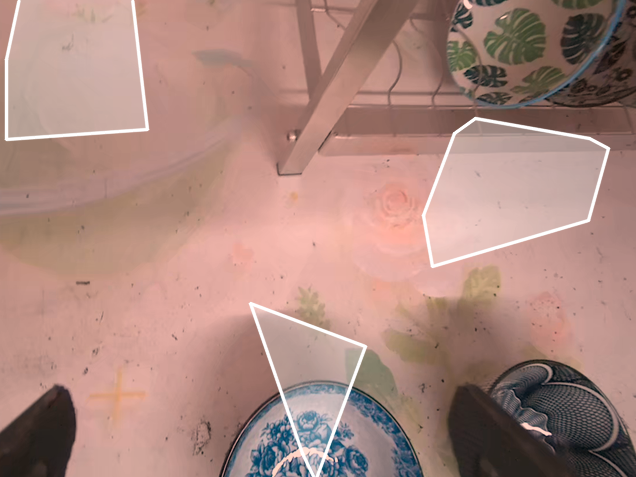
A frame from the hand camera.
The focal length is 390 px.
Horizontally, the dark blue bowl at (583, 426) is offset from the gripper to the right.
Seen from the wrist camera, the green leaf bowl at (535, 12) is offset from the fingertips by 0.228 m to the right.
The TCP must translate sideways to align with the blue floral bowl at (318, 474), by 0.037 m to the right.
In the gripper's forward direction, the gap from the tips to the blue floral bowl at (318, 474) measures 0.086 m.
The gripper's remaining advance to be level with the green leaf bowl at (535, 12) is 0.285 m.
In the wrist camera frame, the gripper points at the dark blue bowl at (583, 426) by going down.
